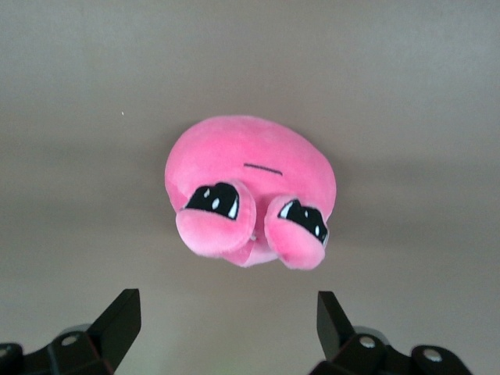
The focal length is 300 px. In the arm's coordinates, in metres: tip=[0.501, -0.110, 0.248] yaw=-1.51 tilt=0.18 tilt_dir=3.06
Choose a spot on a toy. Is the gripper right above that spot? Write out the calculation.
Toy: at (258, 168)
Where the gripper would land: (238, 248)
Offset right in the picture: about 0.016 m
Offset up in the picture: about 0.045 m
Picture right, in the arm's axes = (cos(yaw), sin(yaw)) = (cos(-1.51), sin(-1.51)) = (0.061, -0.998)
Picture up, in the arm's axes = (-sin(yaw), cos(yaw)) = (0.998, 0.061)
Move = offset right * picture right + offset up * picture up = 0.016 * (0.061, -0.998) + 0.045 * (0.998, 0.061) = (0.046, -0.013) m
Goal = tip + move = (0.501, -0.110) + (0.046, -0.013) = (0.547, -0.123) m
Distance to move = sqrt(0.046^2 + (-0.013)^2) = 0.048 m
Lined up (within 0.02 m)? 0.048 >= 0.02, so no
